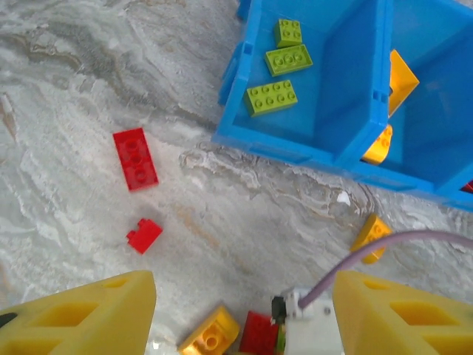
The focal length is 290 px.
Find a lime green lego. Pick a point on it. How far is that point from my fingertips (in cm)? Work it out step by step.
Where the fingertips would meet: at (244, 287), depth: about 9.3 cm
Lime green lego: at (270, 97), depth: about 36.2 cm
Ahead = object depth - fingertip depth = 36.2 - 9.3 = 26.9 cm
Right of the fingertips: about 3.6 cm
Down from the fingertips: about -13.5 cm
Distance = sqrt(ahead^2 + right^2 + down^2) = sqrt(26.9^2 + 3.6^2 + (-13.5)^2) = 30.3 cm
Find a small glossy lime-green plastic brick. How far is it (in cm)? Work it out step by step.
Position in the image: (288, 33)
Edges: (285, 19), (290, 46)
Apparent span = sqrt((290 - 285)^2 + (46 - 19)^2) = 27 px
Real span: about 3.6 cm
Distance from the camera = focal length * real span / apparent span = 290 * 3.6 / 27 = 38.7 cm
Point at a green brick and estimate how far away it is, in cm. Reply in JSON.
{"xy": [284, 61], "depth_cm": 39.3}
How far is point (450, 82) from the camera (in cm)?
39.9
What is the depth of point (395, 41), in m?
0.422
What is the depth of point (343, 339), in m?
0.084
